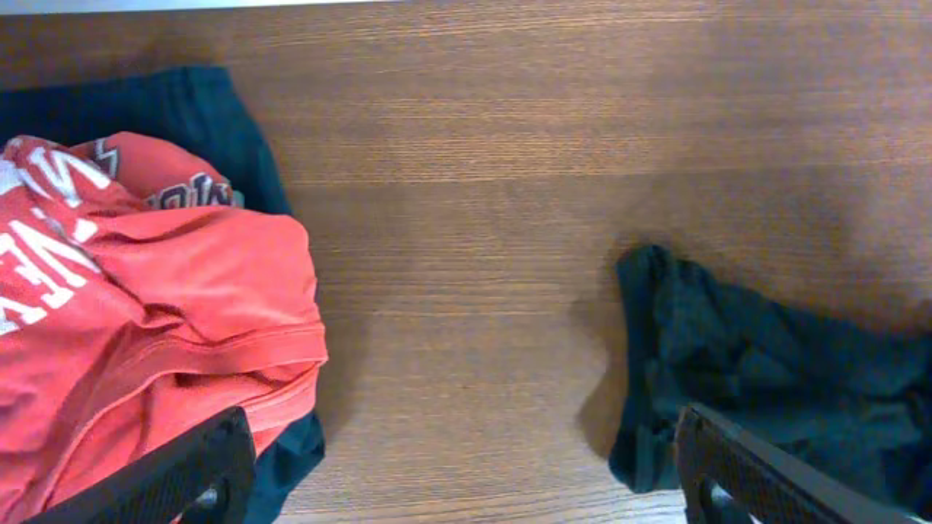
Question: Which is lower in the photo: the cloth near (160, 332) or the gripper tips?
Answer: The gripper tips.

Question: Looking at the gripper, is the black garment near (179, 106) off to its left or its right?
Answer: Left.

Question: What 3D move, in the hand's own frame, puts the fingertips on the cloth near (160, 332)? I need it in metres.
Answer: Left 0.17 metres / down 0.07 metres / forward 0.14 metres.

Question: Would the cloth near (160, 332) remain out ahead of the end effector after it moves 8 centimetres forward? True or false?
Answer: True.

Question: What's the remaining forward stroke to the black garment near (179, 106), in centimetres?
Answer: 27 centimetres.

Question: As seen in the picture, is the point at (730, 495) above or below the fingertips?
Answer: Below.

